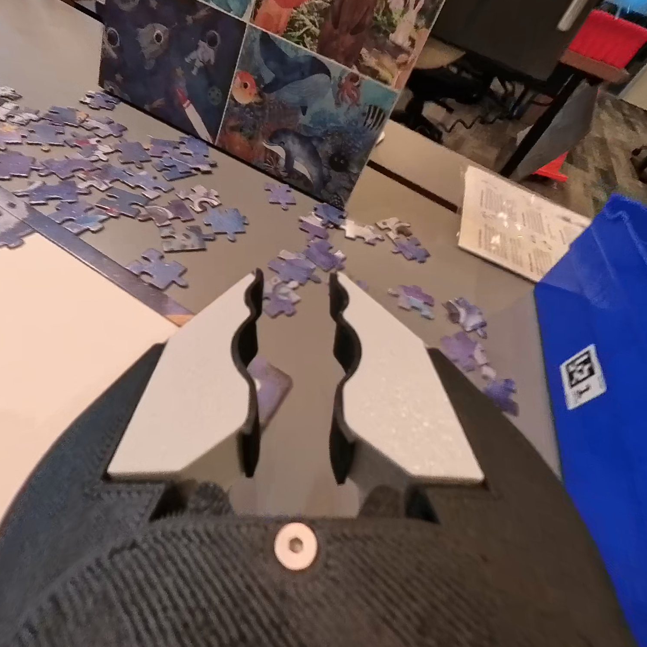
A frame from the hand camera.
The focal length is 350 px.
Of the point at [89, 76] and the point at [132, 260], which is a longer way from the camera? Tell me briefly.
The point at [89, 76] sits farther back.

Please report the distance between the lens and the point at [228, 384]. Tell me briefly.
That's 81 millimetres.

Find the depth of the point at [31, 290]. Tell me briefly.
198 millimetres or so.

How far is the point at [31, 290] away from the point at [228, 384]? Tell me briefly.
Around 198 millimetres.

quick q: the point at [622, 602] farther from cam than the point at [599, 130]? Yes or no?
No.

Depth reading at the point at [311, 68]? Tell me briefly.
It's 299 millimetres away.

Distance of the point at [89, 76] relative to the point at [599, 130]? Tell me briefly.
Around 5195 millimetres, point to point.

